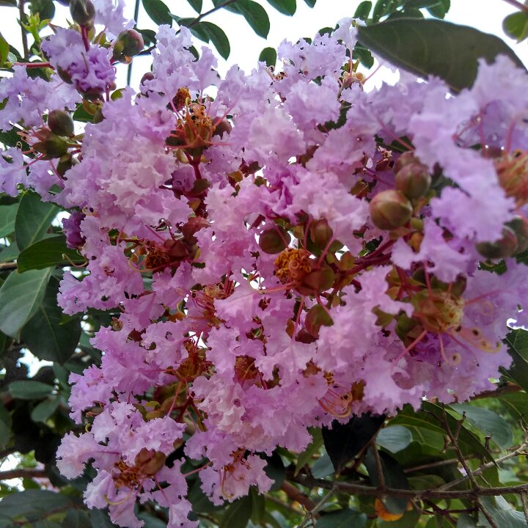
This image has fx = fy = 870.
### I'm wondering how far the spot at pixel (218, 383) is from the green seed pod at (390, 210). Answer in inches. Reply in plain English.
Straight line: 2.7 inches.

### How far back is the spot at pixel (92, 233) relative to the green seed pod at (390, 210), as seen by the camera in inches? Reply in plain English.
2.2 inches, approximately.

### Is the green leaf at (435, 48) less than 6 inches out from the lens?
no

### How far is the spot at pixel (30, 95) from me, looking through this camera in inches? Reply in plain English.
I'd estimate 10.8 inches.

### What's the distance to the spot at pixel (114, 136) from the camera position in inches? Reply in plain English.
Somewhere near 9.4 inches.

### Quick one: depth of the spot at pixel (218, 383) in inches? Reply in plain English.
I'd say 9.2 inches.

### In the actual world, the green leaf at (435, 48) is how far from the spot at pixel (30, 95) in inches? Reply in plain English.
About 5.1 inches.

